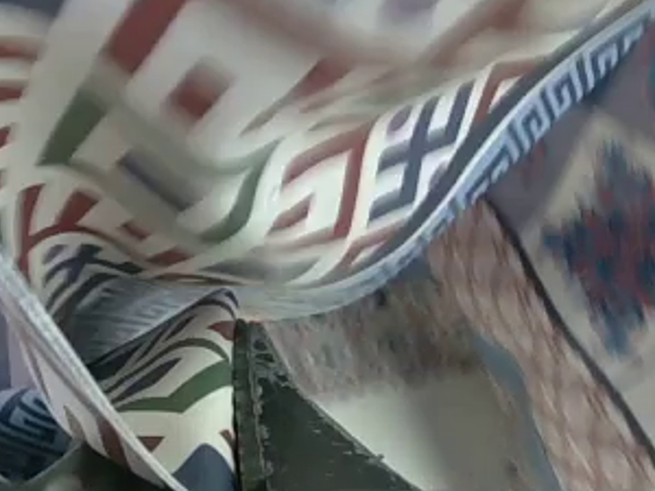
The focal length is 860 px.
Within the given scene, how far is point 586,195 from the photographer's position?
0.471 metres

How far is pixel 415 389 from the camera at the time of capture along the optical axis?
26.58 inches

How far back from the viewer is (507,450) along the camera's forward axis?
0.686 metres

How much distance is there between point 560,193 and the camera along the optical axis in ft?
1.588

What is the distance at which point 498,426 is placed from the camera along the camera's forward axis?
69.6 cm

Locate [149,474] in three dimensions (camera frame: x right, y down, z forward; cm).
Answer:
(-1.7, 2.2, 8.0)

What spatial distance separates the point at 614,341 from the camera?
1.544 feet

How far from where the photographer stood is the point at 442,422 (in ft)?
2.204

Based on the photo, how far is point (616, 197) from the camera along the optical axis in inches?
18.01

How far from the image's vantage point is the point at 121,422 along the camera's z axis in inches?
3.66

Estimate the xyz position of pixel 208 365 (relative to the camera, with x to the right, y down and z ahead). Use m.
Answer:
(-0.016, 0.016, 0.116)
